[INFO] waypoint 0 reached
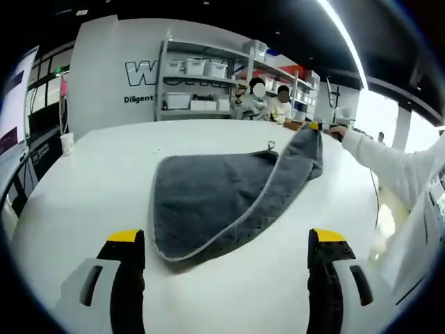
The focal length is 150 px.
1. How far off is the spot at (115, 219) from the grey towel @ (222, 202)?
19.3cm
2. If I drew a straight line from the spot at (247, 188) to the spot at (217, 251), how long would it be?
15.5cm
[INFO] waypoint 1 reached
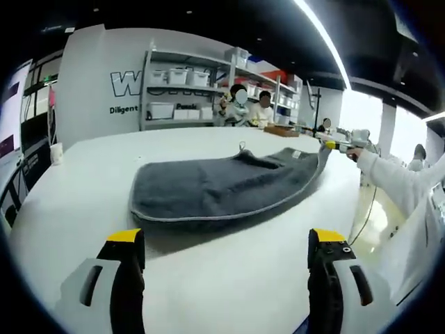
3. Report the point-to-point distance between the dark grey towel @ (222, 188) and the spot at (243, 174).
10.9cm
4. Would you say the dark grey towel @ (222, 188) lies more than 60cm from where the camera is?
no
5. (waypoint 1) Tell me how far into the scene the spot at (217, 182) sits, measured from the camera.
35.7cm
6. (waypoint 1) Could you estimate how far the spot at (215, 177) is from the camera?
37.9cm
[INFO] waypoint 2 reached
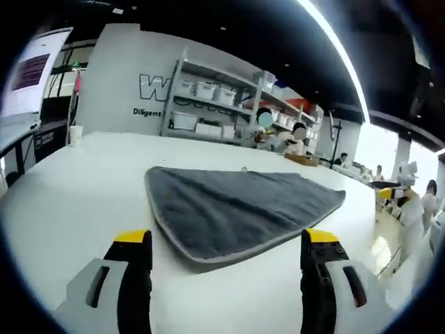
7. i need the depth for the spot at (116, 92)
175.1cm
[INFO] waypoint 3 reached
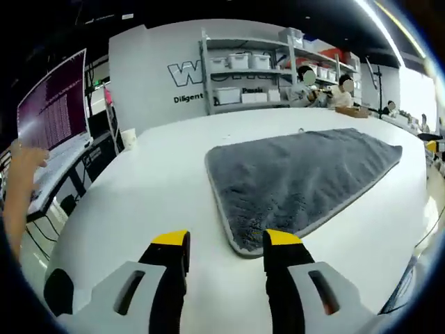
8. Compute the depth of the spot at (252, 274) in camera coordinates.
11.9cm
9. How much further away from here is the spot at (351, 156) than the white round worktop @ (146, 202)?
4.1cm
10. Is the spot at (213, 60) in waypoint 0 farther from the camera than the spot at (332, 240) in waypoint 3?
yes
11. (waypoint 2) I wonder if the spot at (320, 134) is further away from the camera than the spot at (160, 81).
yes
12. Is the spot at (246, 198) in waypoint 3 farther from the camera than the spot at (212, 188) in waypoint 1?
no
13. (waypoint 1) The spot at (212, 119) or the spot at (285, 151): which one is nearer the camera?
the spot at (285, 151)
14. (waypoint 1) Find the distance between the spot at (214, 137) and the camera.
87.1cm
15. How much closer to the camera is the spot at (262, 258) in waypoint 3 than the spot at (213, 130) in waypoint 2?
243.7cm
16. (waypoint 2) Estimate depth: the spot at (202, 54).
228.8cm
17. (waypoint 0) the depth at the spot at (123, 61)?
152.3cm
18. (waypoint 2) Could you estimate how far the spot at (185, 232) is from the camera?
18.4cm
